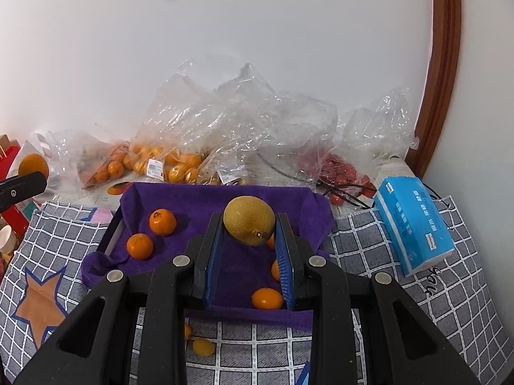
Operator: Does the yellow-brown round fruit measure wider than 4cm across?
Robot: No
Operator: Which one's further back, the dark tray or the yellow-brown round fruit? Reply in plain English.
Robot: The dark tray is further away.
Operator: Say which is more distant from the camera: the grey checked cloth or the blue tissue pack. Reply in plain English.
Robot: The grey checked cloth is further.
